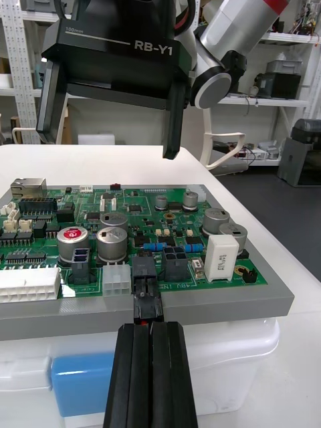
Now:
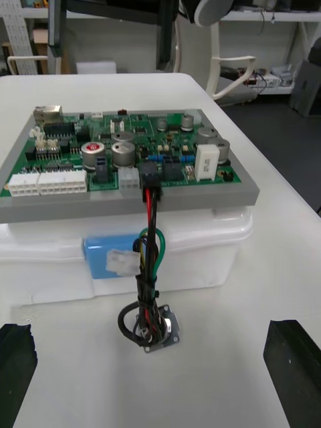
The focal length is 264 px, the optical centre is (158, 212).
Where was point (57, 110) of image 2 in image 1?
[40, 183]
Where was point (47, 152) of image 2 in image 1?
[15, 237]
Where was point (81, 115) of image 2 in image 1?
[68, 189]
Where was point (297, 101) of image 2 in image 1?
[285, 172]
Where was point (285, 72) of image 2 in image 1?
[271, 147]
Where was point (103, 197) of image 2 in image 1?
[78, 309]
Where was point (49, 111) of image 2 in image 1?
[30, 184]
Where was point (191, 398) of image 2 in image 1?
out of view
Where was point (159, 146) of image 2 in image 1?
[158, 230]
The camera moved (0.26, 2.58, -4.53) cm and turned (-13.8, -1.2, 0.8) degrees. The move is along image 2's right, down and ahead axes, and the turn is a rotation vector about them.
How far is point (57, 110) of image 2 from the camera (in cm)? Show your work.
In image 1: (40, 183)
Lens distortion: small
Corrected for the turn = (40, 183) rotated by (13.8, 1.2, -0.8) degrees = (39, 118)
Shift in x = 39 - 57 = -18 px
Pixels from centre = 39 - 158 = -119 px
Depth = (focal length * move right - pixels from centre * move ahead) / shift = (264 * 0.26 - (-119) * (-4.53)) / (-18) = (68.64 - 539.07) / (-18) = -470.43 / (-18) = 26.1 cm
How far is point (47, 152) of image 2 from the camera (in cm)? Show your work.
In image 1: (15, 237)
Lens distortion: small
Corrected for the turn = (15, 237) rotated by (13.8, 1.2, -0.8) degrees = (21, 175)
Shift in x = 21 - 47 = -26 px
Pixels from centre = 21 - 158 = -137 px
Depth = (focal length * move right - pixels from centre * move ahead) / shift = (264 * 0.26 - (-137) * (-4.53)) / (-26) = (68.64 - 620.61) / (-26) = -551.97 / (-26) = 21.2 cm
